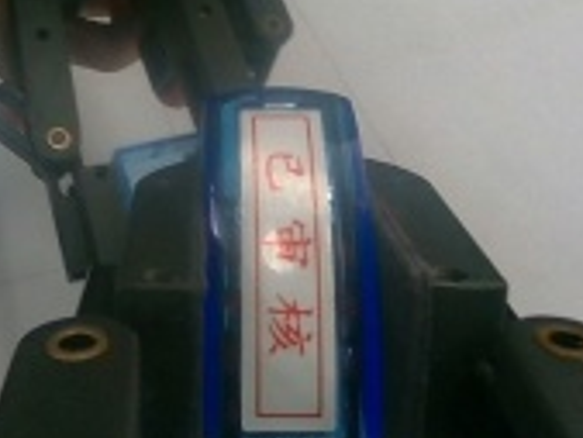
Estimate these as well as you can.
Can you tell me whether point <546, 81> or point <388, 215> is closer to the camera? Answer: point <388, 215>
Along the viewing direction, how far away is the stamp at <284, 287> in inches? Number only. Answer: 3.2
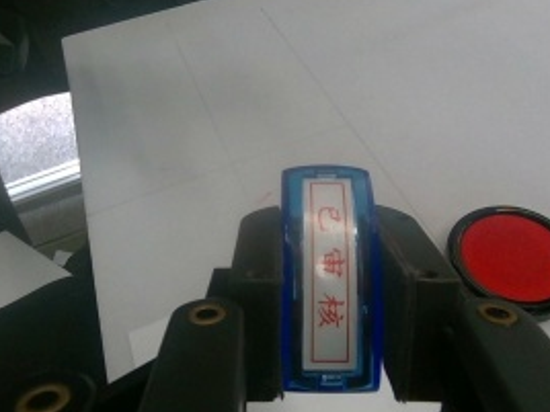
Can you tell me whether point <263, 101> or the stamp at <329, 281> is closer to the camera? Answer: stamp at <329, 281>
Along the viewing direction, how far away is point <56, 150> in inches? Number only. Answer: 55.7
